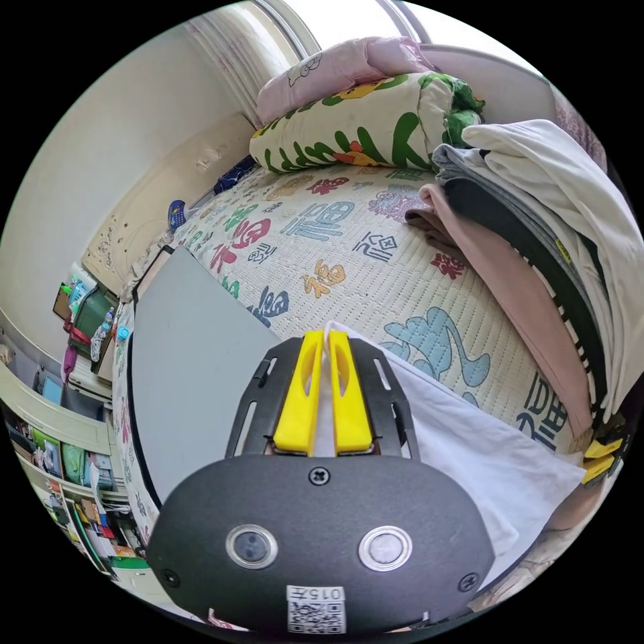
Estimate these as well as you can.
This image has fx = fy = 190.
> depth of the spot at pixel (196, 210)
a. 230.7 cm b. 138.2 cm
a
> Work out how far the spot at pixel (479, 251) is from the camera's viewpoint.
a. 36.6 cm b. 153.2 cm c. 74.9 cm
a
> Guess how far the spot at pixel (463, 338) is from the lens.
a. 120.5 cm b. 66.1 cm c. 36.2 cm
c
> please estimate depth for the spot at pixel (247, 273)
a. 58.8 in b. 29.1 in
b
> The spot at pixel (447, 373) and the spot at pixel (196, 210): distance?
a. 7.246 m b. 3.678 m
b
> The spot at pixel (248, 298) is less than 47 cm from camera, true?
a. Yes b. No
b
